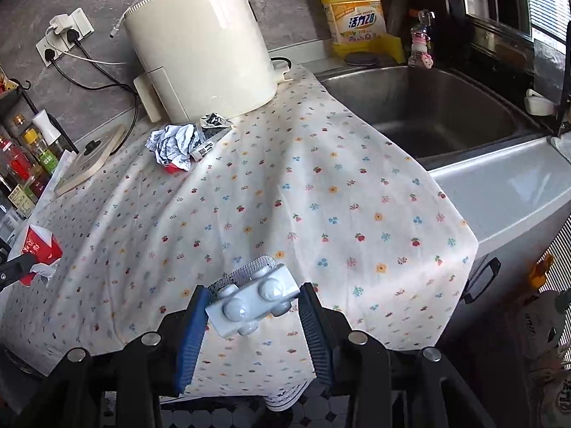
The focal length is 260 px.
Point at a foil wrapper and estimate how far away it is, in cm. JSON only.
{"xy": [214, 123], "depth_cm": 35.3}
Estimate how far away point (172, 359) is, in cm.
6.9
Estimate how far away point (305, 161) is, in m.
0.263
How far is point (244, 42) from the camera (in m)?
0.325
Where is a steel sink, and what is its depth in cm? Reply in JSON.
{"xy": [434, 111], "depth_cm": 41.7}
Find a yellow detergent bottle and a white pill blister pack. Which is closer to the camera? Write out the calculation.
Yellow detergent bottle: at (356, 13), depth ≈ 40.0 cm
White pill blister pack: at (252, 301), depth ≈ 11.3 cm
Compare the depths: 11.3 < 40.0
Closer to the camera: white pill blister pack
